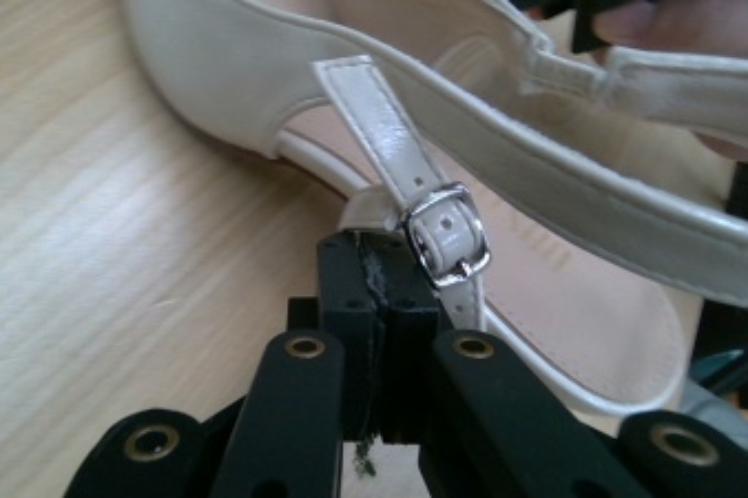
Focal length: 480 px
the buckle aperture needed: 0.015 meters
